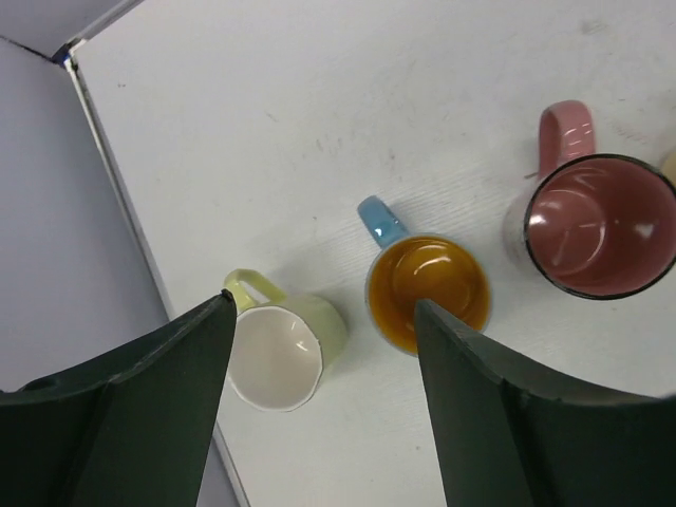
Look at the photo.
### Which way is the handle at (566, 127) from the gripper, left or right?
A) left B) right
B

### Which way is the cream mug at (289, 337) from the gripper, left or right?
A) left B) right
A

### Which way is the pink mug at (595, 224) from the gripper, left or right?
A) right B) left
A

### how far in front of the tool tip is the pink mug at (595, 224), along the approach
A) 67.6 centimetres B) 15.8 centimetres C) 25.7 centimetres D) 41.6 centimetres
B

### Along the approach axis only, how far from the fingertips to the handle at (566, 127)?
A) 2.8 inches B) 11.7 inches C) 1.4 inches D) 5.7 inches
D

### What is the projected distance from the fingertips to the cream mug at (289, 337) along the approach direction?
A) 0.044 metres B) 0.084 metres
B

